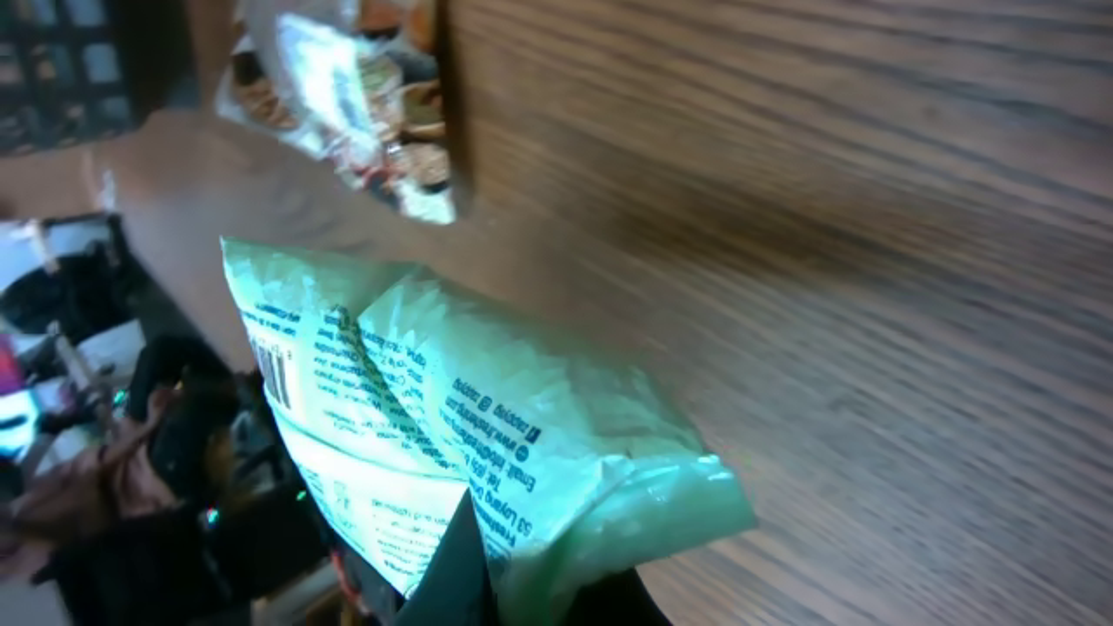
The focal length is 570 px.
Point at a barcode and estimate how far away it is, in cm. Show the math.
Position in the image: (268, 355)
Endpoints: (265, 344), (287, 407)
Size in the image = sqrt((287 - 265)^2 + (407 - 344)^2) = 67 px
Real size: about 1.4 cm
Depth = focal length * real size / size in the image = 570 * 1.4 / 67 = 11.9 cm
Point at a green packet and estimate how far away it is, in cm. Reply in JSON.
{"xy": [439, 399], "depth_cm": 8.8}
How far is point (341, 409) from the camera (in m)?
0.109
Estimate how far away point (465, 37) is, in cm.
19.3
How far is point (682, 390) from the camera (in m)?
0.178
